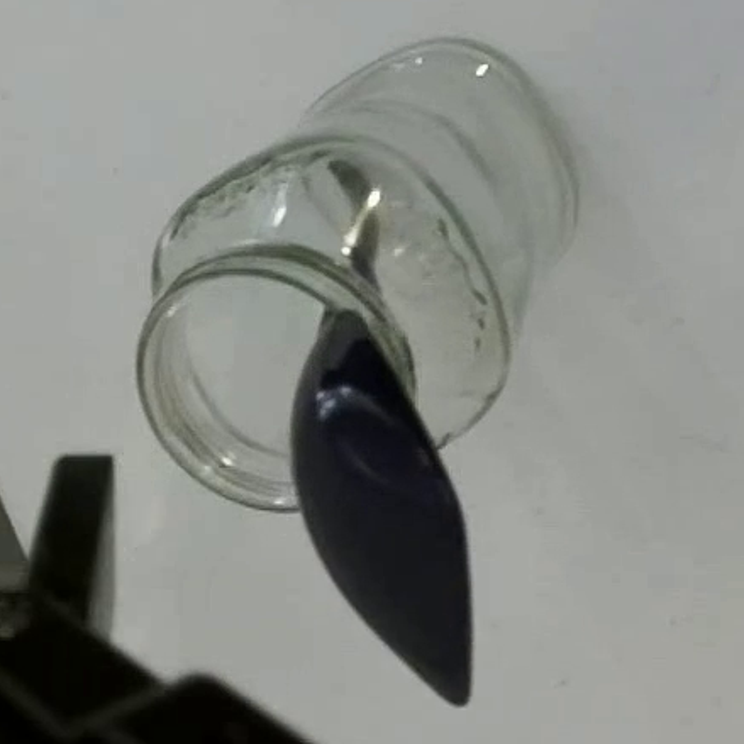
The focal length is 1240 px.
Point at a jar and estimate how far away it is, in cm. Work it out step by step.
Position in the image: (394, 219)
Edge pixels: (262, 152), (470, 426)
Span in pixels = sqrt((470 - 262)^2 + (426 - 152)^2) = 344 px
Physical span ≈ 7.8 cm
Distance from the camera = focal length * physical span / span in pixels = 1240 * 7.8 / 344 = 28.1 cm
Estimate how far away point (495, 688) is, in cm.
49.1
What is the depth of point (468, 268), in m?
0.27
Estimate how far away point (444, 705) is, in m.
0.51
